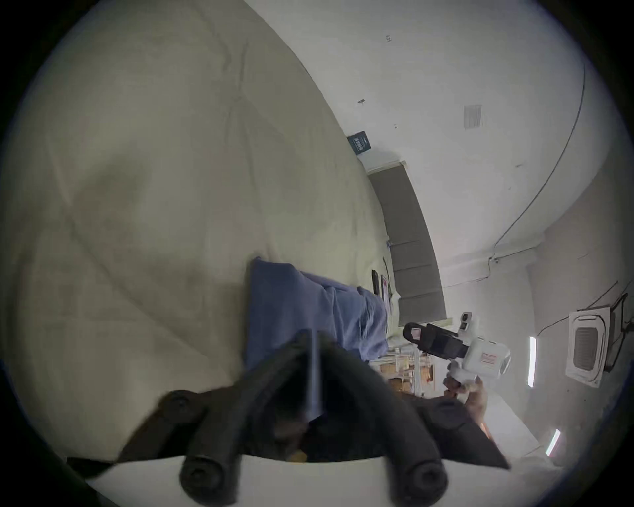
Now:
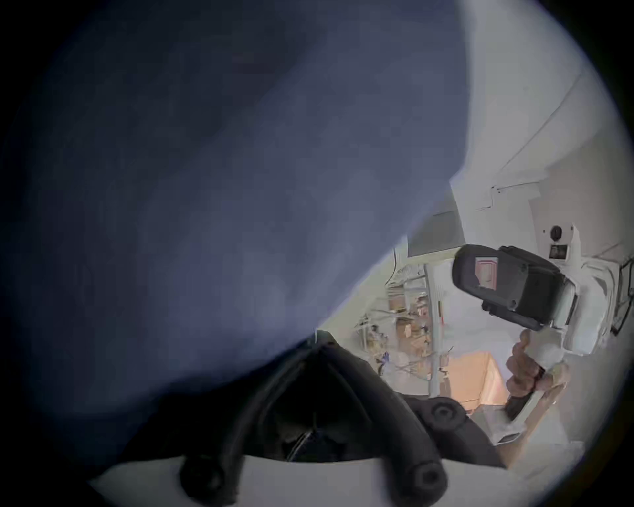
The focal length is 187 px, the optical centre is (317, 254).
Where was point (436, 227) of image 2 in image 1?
[423, 304]
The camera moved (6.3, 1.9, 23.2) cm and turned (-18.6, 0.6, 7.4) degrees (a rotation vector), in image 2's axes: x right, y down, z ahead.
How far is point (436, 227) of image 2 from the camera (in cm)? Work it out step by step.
Same point in image 1: (423, 304)
Lens distortion: too large to triangulate
Estimated depth ≈ 72.1 cm
